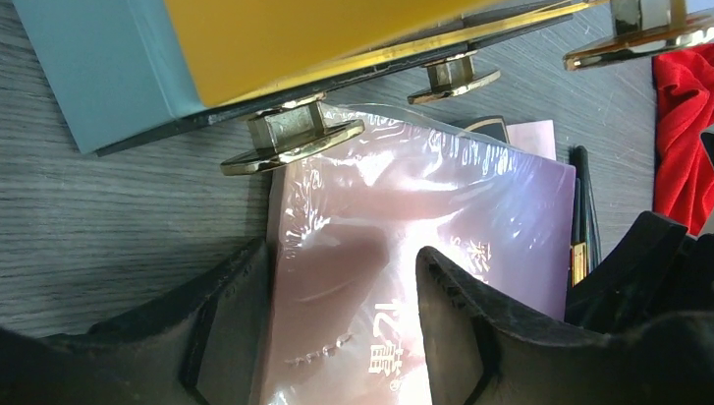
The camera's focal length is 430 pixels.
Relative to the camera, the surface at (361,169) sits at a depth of 152 millimeters.
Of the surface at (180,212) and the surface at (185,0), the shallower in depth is the surface at (185,0).
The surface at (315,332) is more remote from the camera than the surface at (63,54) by 51 millimeters.
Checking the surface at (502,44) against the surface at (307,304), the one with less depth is the surface at (307,304).
